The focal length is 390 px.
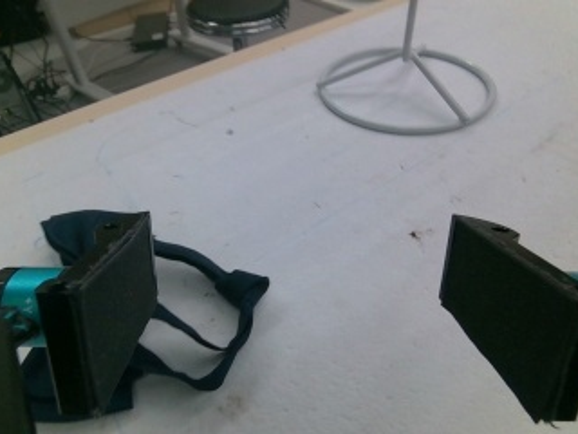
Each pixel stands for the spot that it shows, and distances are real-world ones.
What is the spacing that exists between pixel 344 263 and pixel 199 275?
7.5 centimetres

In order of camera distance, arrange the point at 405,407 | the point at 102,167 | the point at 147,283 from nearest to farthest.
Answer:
the point at 147,283 → the point at 405,407 → the point at 102,167

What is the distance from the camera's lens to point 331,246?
0.213 m

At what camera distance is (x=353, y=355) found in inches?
6.72

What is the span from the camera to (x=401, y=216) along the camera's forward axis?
228 mm

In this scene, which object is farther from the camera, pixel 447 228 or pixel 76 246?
pixel 447 228

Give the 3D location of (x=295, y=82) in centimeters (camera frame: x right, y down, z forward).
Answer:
(0.5, -11.7, 34.2)

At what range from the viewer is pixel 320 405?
15.6 cm

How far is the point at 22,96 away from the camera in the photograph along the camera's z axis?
1304 mm

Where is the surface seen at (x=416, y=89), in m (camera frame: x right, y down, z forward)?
(0.103, -0.104, 0.327)

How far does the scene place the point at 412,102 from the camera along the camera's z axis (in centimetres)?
31.4

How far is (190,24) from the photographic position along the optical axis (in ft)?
3.737

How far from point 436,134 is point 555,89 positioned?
0.118m

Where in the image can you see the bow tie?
(76, 225)

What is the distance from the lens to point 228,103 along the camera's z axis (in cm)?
32.1

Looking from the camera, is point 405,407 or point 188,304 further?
point 188,304

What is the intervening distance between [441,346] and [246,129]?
19.8 cm

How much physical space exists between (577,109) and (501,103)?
0.050m
